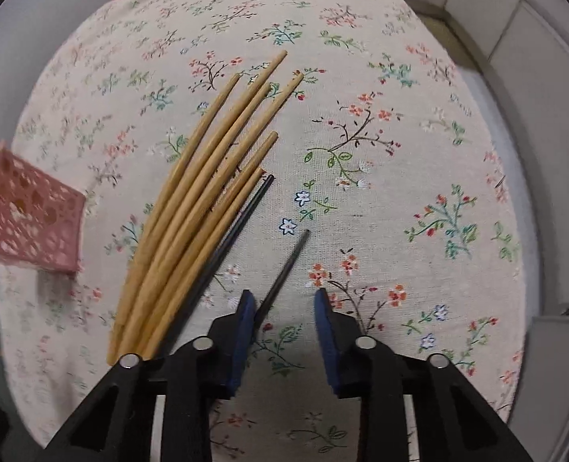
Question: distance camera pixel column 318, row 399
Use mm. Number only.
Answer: 111

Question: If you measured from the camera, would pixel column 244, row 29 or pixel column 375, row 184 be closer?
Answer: pixel column 375, row 184

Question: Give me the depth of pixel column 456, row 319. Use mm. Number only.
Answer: 111

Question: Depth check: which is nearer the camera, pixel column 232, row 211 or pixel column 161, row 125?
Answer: pixel column 232, row 211

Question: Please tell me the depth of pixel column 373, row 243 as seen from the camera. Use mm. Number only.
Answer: 128

